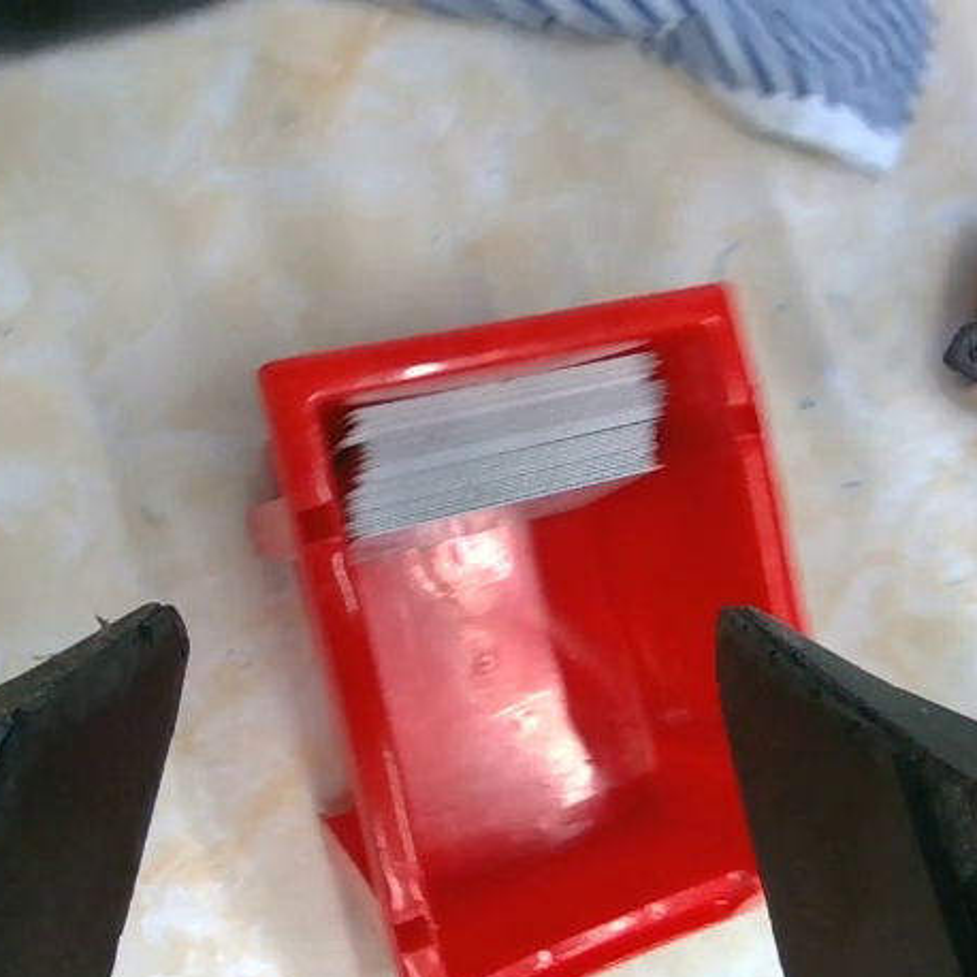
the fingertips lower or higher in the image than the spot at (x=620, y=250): Lower
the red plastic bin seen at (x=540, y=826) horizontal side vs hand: Right
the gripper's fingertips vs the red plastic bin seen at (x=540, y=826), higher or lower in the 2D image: Higher
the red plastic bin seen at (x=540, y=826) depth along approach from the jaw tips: 0.029 m
